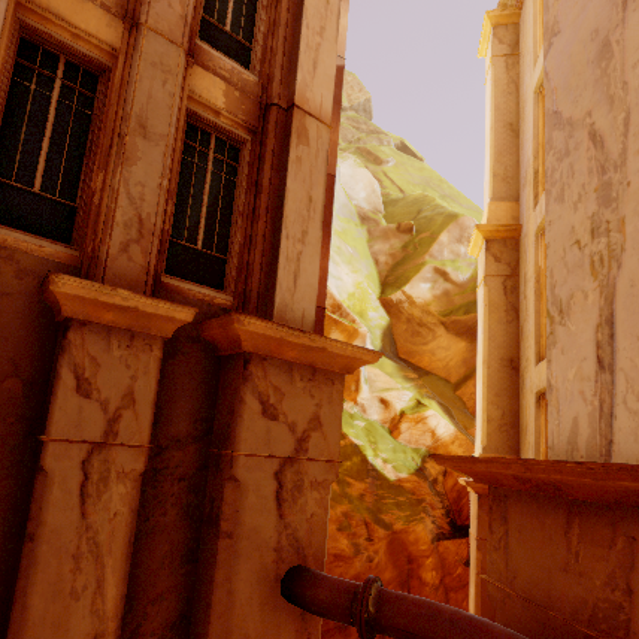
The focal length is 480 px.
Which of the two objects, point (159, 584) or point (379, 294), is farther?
point (379, 294)

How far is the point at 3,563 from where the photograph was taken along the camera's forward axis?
4.77m

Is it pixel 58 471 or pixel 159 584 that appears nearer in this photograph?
pixel 58 471

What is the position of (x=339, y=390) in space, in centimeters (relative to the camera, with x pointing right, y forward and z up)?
(30, 755, -116)

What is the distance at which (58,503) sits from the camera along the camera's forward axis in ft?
16.2

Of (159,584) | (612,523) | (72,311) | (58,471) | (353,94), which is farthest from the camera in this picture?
(353,94)

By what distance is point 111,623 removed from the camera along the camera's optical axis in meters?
5.00

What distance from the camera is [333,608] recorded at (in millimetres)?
5645

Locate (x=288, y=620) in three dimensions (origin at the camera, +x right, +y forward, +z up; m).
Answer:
(-0.43, 6.23, -4.17)

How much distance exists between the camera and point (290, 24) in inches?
343

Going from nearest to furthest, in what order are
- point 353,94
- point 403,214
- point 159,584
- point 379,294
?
point 159,584 → point 379,294 → point 403,214 → point 353,94

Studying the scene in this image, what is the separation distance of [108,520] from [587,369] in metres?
5.46

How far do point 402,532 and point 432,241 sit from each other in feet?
47.8

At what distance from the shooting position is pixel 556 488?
15.4 ft

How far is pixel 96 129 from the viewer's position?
6457 millimetres

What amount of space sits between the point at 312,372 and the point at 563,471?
3.83 m

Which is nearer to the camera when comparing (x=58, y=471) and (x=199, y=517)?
(x=58, y=471)

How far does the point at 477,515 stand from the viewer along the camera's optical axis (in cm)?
1172

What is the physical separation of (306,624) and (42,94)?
26.1ft

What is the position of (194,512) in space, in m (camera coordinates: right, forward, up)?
(-1.72, 6.25, -2.67)

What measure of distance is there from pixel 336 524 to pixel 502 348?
6.41 metres

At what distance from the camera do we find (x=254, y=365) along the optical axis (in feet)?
21.5

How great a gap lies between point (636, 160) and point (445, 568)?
1259 cm
